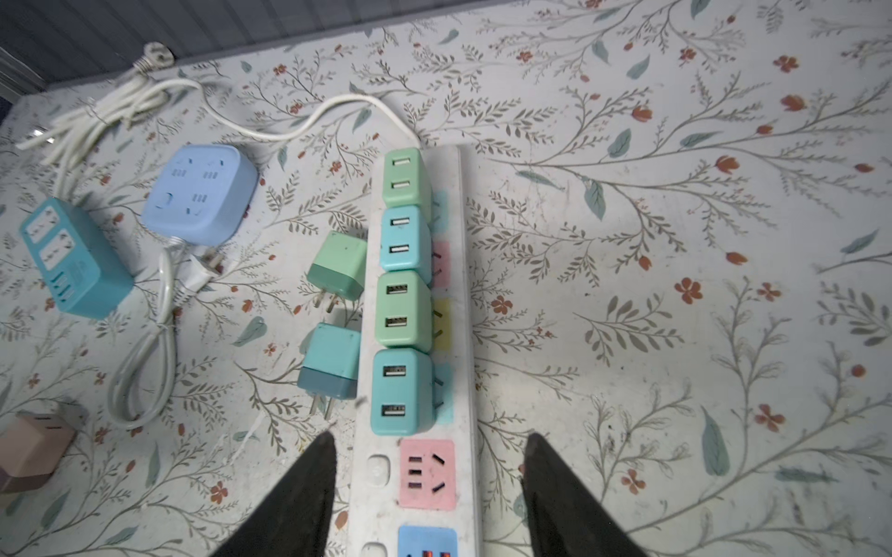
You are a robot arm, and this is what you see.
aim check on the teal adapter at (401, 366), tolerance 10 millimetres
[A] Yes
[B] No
B

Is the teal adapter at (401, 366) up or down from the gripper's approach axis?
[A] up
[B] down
B

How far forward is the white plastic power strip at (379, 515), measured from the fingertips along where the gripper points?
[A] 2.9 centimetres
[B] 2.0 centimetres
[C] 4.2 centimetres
C

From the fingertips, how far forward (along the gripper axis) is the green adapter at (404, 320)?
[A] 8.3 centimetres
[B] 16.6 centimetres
A

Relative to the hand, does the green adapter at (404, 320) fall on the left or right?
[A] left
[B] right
A

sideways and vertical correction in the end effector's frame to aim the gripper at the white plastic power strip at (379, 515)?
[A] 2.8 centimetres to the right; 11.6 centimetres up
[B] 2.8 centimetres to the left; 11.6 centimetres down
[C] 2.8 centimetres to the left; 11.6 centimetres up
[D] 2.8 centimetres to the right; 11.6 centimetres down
B

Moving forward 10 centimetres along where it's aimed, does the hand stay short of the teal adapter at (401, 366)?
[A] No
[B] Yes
A

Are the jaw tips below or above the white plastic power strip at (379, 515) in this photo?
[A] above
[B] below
A

